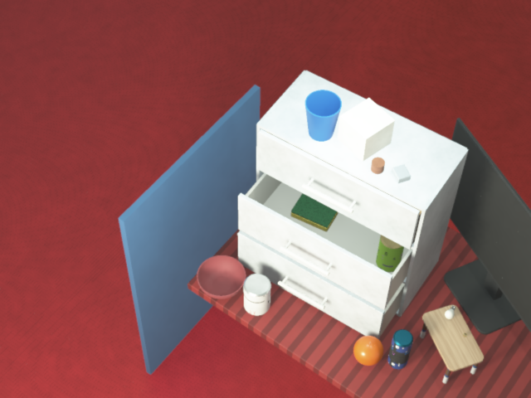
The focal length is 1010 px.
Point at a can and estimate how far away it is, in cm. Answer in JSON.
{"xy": [256, 294], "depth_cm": 274.0}
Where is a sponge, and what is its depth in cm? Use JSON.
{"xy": [314, 212], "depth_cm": 278.8}
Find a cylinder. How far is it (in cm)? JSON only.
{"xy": [377, 165], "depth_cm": 246.6}
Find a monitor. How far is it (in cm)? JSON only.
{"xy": [492, 240], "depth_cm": 271.2}
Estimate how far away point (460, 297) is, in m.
2.86
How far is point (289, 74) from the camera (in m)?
4.50
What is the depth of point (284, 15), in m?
4.72
